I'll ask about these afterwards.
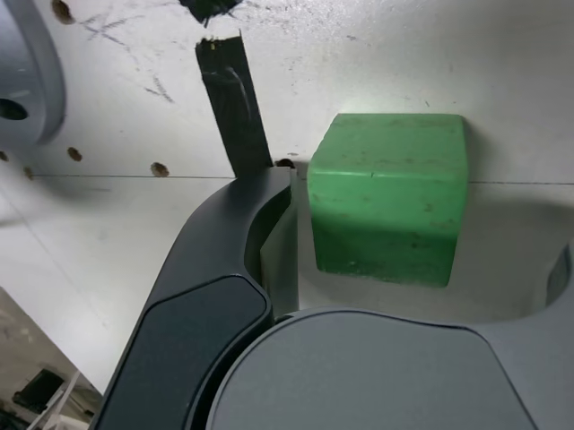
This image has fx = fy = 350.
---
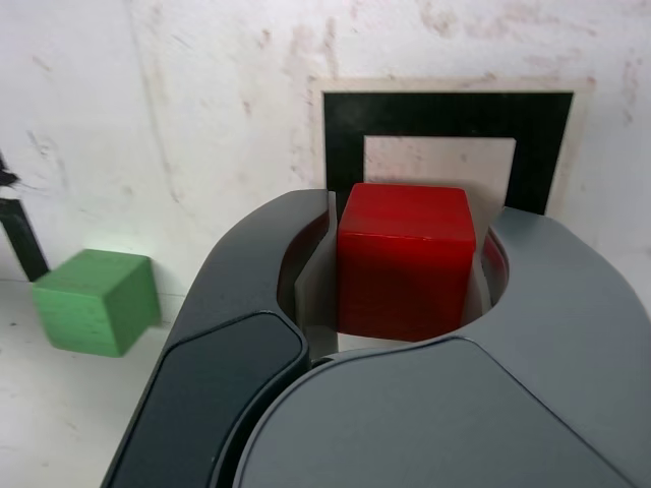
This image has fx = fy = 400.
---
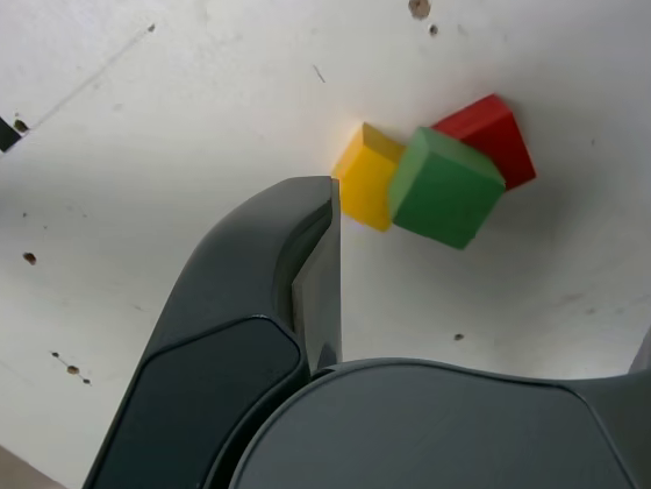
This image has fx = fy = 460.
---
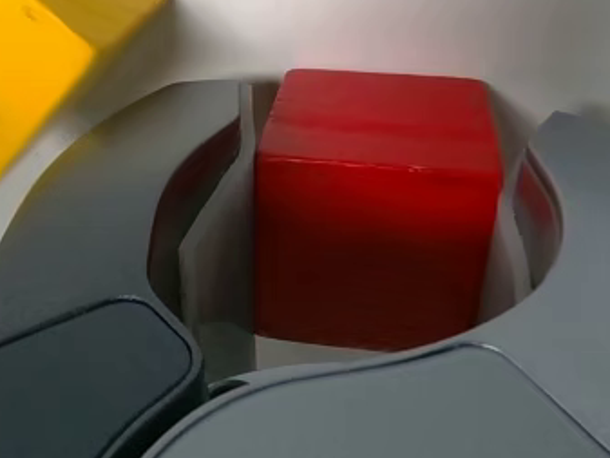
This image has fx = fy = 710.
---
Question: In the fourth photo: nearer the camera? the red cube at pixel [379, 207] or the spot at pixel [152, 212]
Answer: the spot at pixel [152, 212]

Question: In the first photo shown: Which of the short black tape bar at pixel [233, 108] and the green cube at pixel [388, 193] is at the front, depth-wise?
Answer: the green cube

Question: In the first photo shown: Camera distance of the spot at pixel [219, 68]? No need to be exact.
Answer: 0.12 metres

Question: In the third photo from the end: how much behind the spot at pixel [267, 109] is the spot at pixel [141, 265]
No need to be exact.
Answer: 0.04 metres

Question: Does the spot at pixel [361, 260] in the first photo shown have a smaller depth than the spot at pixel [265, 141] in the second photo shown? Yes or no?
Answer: yes

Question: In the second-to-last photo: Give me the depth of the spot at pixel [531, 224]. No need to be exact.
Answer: 0.29 metres

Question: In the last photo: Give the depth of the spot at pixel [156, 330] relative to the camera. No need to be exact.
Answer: 0.07 metres

